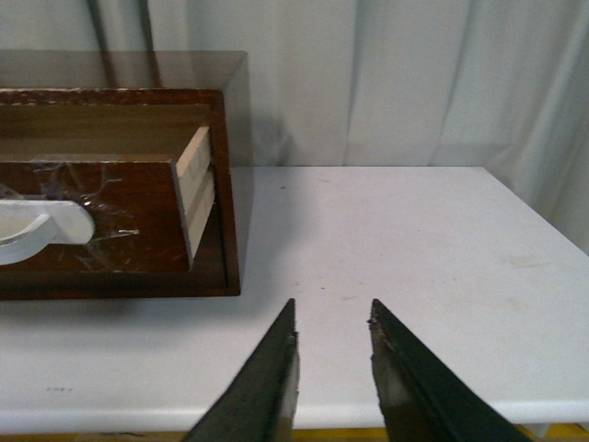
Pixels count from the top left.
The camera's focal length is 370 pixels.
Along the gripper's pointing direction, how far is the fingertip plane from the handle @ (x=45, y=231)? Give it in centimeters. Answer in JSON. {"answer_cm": 10.0}
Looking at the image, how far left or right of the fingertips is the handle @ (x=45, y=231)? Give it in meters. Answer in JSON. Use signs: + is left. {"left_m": 0.150}
